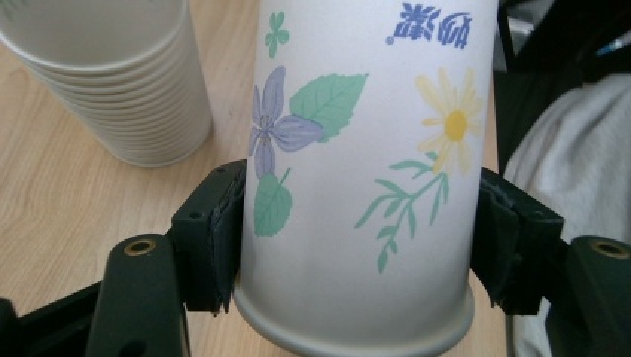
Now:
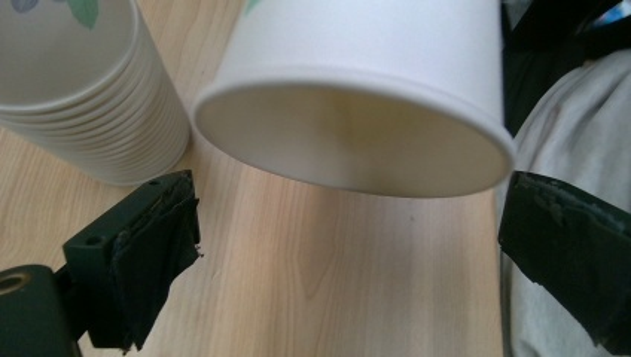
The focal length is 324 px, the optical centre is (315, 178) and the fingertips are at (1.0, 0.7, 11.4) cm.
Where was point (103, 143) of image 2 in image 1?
[132, 116]
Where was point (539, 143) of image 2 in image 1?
[541, 153]
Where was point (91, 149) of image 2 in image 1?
[119, 121]
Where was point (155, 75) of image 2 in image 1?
[190, 61]
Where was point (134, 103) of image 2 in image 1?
[168, 83]
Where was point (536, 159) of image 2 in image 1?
[538, 168]
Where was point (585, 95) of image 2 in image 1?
[585, 111]
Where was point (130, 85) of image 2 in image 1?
[168, 64]
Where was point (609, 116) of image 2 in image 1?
[607, 130]
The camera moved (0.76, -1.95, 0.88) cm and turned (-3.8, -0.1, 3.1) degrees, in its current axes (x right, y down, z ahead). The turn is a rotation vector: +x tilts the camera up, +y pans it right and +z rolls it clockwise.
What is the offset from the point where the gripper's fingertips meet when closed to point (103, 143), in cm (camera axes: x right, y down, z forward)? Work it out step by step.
Same point in image 1: (132, 116)
Lens distortion: small
Corrected for the turn = (132, 116) rotated by (3.8, 0.1, -3.1) degrees = (126, 104)
Parallax in y = 104 - 143 = -39 px
Pixels from centre = 104 - 178 = -74 px
Depth = (focal length * move down - pixels from centre * move ahead) / parallax = (324 * (-1.95) - (-74) * 0.88) / (-39) = (-631.8 - (-65.12)) / (-39) = -566.68 / (-39) = 14.5 cm
Right of the camera = (x - centre x) * depth / focal length = (103 - 315) * 14.5 / 324 = -9.5 cm
Down from the camera = (y - centre y) * depth / focal length = (143 - 178) * 14.5 / 324 = -1.6 cm
From the fingertips = (right, down, depth) - fingertips = (-9.5, -1.6, 14.5) - (1.0, 0.7, 11.4) = (-10.5, -2.3, 3.1) cm
Is that point where the fingertips would close? no
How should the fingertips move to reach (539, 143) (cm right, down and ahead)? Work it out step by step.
Same point in image 1: (541, 153)
Lens distortion: small
Corrected for the turn = (541, 153) rotated by (3.8, 0.1, -3.1) degrees = (542, 119)
Parallax in y = 119 - 143 = -24 px
Pixels from centre = 119 - 178 = -59 px
Depth = (focal length * move down - pixels from centre * move ahead) / parallax = (324 * (-1.95) - (-59) * 0.88) / (-24) = (-631.8 - (-51.92)) / (-24) = -579.88 / (-24) = 24.2 cm
Right of the camera ~ 16.9 cm
Down from the camera ~ -2.7 cm
From the fingertips = (right, down, depth) - fingertips = (16.9, -2.7, 24.2) - (1.0, 0.7, 11.4) = (15.9, -3.4, 12.8) cm
Is that point where the fingertips would close? no
